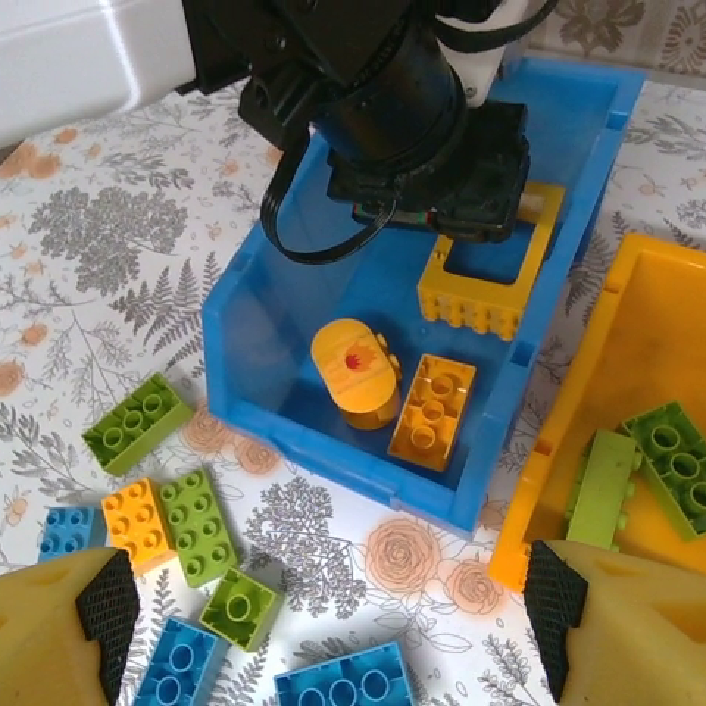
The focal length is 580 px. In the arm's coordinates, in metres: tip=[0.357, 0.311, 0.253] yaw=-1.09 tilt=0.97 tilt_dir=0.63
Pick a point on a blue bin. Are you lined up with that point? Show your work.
Blue bin: pixel (319, 449)
Spot straight below the gripper: (425, 642)
Gap right in the image: about -0.041 m
Gap up in the image: about 0.088 m
Image right, in the arm's axes = (cos(yaw), sin(yaw)) = (cos(-1.09), sin(-1.09)) = (0.462, -0.887)
Image up, in the arm's axes = (-sin(yaw), cos(yaw)) = (0.887, 0.462)
Move = gap right * image right + gap up * image up = -0.041 * (0.462, -0.887) + 0.088 * (0.887, 0.462) = (0.059, 0.077) m
Goal = tip + move = (0.357, 0.311) + (0.059, 0.077) = (0.416, 0.388) m
Length of the move = sqrt(0.059^2 + 0.077^2) = 0.097 m
Lined up (within 0.02 m)? 0.097 >= 0.02, so no
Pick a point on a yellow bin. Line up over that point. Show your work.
Yellow bin: pixel (562, 425)
Spot straight below the gripper: (425, 642)
Gap right in the image: about 0.073 m
Gap up in the image: about 0.080 m
Image right, in the arm's axes = (cos(yaw), sin(yaw)) = (cos(-1.09), sin(-1.09)) = (0.462, -0.887)
Image up, in the arm's axes = (-sin(yaw), cos(yaw)) = (0.887, 0.462)
Move = gap right * image right + gap up * image up = 0.073 * (0.462, -0.887) + 0.080 * (0.887, 0.462) = (0.105, -0.028) m
Goal = tip + move = (0.357, 0.311) + (0.105, -0.028) = (0.462, 0.283) m
Length of the move = sqrt(0.105^2 + (-0.028)^2) = 0.109 m
Lined up before moving (within 0.02 m)? 0.109 >= 0.02, so no
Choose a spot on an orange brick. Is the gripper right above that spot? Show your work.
Orange brick: pixel (434, 412)
Spot straight below the gripper: (425, 642)
Gap right in the image: about 0.019 m
Gap up in the image: about 0.116 m
Image right, in the arm's axes = (cos(yaw), sin(yaw)) = (cos(-1.09), sin(-1.09)) = (0.462, -0.887)
Image up, in the arm's axes = (-sin(yaw), cos(yaw)) = (0.887, 0.462)
Move = gap right * image right + gap up * image up = 0.019 * (0.462, -0.887) + 0.116 * (0.887, 0.462) = (0.112, 0.037) m
Goal = tip + move = (0.357, 0.311) + (0.112, 0.037) = (0.469, 0.348) m
Length of the move = sqrt(0.112^2 + 0.037^2) = 0.118 m
Lined up (within 0.02 m)? 0.118 >= 0.02, so no
